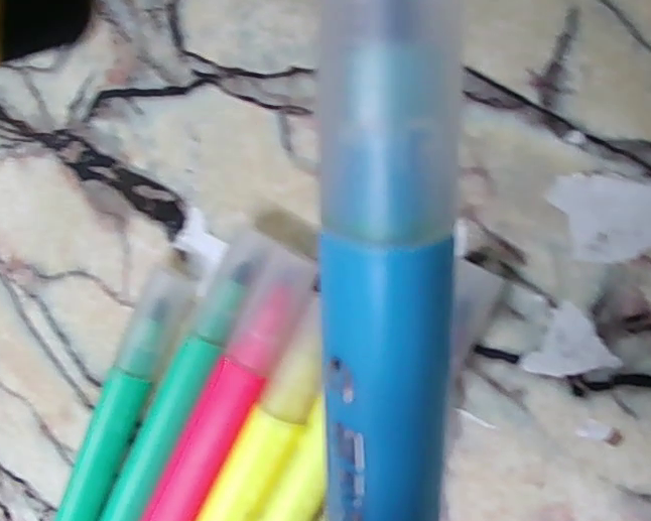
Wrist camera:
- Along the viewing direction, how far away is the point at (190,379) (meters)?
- Roughly 0.196 m from the viewpoint.
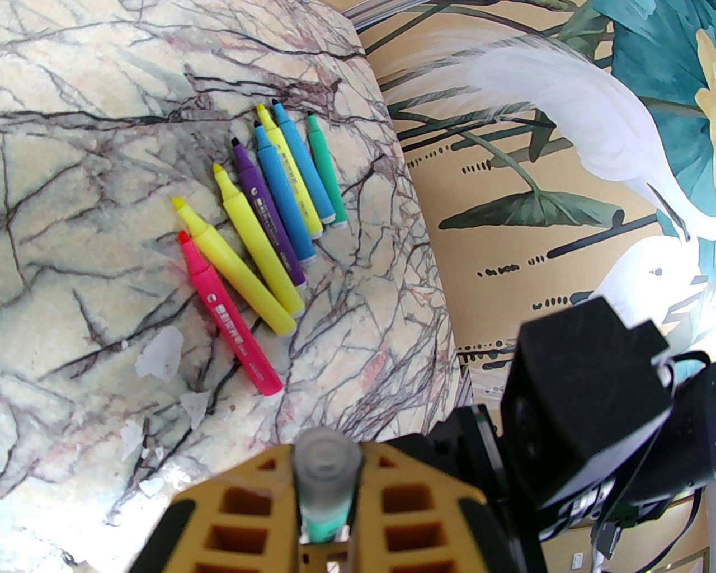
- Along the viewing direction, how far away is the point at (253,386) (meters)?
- Roughly 0.235 m from the viewpoint.
